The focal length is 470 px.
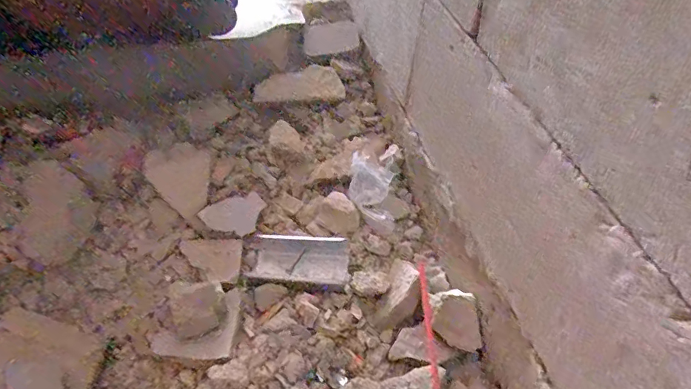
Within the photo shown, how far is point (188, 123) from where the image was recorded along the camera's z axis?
2.689 ft

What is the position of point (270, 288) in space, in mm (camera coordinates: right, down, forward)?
(-110, 138, 689)

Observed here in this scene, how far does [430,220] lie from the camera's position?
0.746 metres

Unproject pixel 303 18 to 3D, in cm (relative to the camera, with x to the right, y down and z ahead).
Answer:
(-8.1, -34.4, 92.2)

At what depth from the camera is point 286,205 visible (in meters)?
0.817

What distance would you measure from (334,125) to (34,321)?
1.836 feet

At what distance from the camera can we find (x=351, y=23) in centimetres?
95.0

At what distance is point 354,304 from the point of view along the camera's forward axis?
0.673 meters

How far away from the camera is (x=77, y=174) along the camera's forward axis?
0.719 m

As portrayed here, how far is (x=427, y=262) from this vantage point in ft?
2.411

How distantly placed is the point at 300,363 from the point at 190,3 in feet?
1.850

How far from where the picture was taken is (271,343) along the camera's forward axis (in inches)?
24.73

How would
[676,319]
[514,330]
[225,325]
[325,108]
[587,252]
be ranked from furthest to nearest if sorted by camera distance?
[325,108] → [225,325] → [514,330] → [587,252] → [676,319]

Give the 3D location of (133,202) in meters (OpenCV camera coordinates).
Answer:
(-0.342, 0.013, 0.763)

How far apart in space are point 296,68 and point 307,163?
0.682 feet

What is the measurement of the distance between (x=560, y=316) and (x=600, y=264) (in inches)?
3.48

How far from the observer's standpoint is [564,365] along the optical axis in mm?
460

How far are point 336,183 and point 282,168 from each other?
0.370 ft

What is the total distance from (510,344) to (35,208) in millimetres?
675

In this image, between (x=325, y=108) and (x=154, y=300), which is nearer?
(x=154, y=300)

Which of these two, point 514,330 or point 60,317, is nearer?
point 514,330

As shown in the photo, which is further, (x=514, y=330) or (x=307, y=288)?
(x=307, y=288)

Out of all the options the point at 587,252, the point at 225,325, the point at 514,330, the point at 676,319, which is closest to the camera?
the point at 676,319
